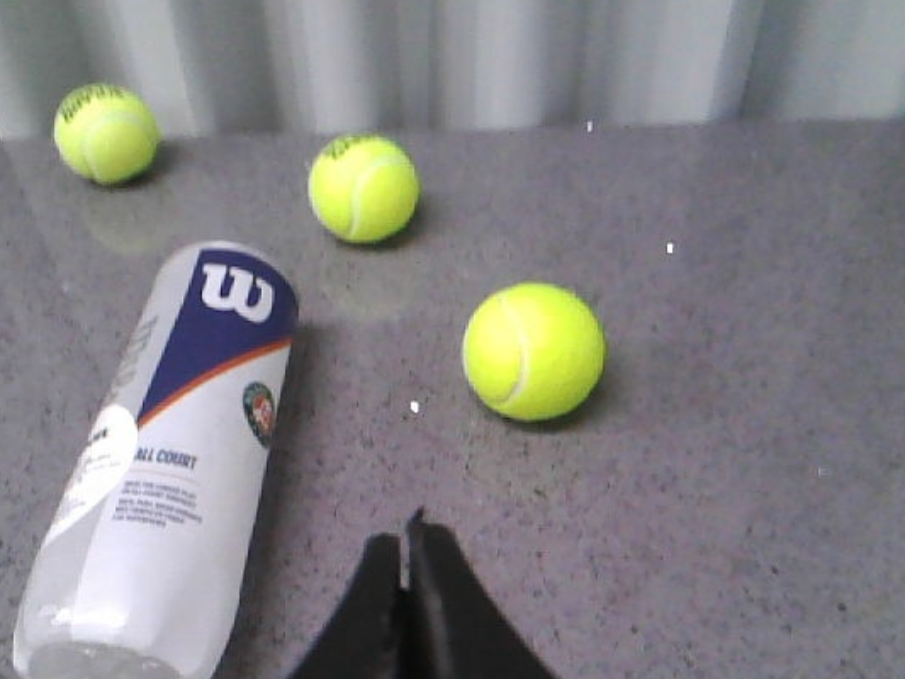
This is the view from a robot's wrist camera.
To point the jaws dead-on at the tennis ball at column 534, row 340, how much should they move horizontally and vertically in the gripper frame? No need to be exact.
2 in to the right and 2 in down

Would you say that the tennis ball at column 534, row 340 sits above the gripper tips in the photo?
yes

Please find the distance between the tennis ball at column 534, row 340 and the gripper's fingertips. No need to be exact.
10 in

